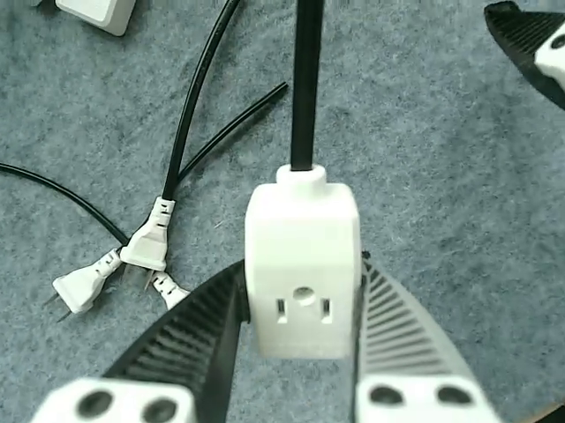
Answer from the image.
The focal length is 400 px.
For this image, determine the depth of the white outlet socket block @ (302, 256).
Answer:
109mm
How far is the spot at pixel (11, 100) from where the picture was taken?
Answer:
226mm
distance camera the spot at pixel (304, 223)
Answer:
107mm
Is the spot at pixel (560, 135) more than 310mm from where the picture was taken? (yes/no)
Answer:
No
